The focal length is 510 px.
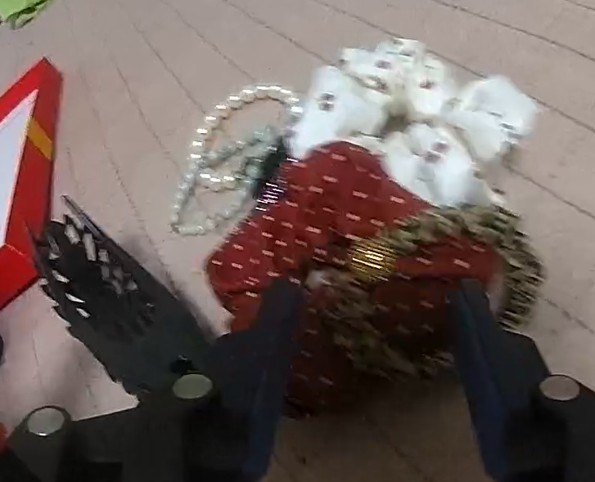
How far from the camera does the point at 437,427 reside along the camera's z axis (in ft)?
0.474

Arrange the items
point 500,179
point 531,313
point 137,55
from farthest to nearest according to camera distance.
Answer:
point 137,55 > point 500,179 > point 531,313

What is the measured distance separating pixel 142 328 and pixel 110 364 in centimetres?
2.1

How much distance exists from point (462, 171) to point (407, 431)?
0.279ft

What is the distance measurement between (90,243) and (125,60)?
227 millimetres

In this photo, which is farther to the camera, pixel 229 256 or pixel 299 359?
pixel 229 256

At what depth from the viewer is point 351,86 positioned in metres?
0.177

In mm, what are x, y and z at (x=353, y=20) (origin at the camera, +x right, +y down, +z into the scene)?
(30, -127, 269)

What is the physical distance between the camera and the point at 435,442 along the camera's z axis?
142 mm

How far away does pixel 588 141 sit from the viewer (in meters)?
0.165

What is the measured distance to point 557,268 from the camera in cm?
15.0

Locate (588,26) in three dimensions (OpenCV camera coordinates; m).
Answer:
(0.132, -0.096, 0.187)

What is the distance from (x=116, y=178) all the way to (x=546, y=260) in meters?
0.255

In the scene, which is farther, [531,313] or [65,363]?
[65,363]

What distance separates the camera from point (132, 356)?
0.606ft

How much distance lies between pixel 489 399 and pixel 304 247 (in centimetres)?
9.7

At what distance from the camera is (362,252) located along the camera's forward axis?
0.147 metres

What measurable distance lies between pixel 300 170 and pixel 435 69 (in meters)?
0.068

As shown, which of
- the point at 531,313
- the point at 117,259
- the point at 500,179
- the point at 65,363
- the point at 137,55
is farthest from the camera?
the point at 137,55

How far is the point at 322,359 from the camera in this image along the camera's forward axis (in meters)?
0.147

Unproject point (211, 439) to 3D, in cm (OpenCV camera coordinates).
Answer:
(-1.5, 3.3, 7.8)

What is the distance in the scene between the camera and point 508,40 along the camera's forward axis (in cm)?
20.7

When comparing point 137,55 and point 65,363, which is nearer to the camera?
point 65,363
